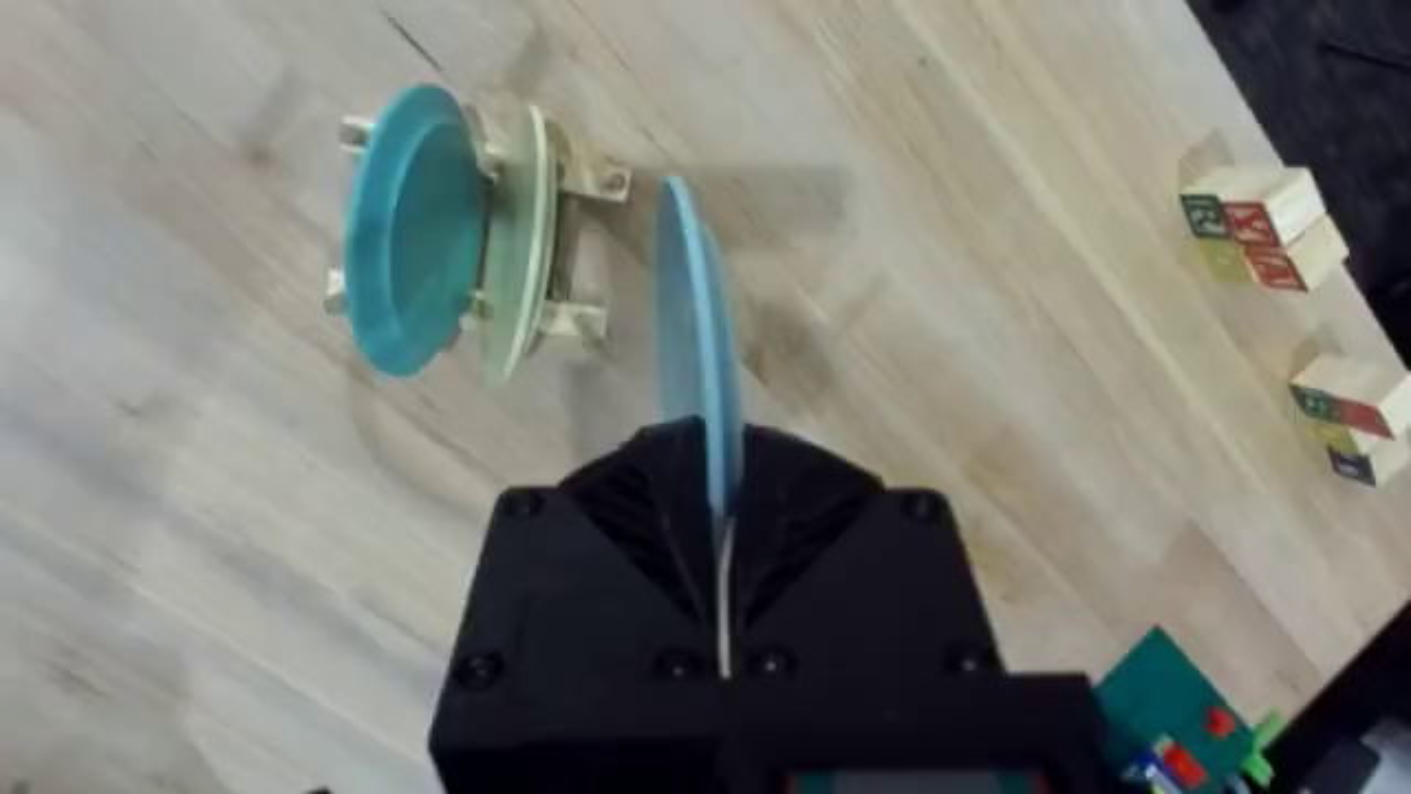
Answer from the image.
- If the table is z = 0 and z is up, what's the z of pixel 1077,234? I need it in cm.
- Approx. 0.0 centimetres.
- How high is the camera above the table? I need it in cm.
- Approx. 40.6 centimetres.
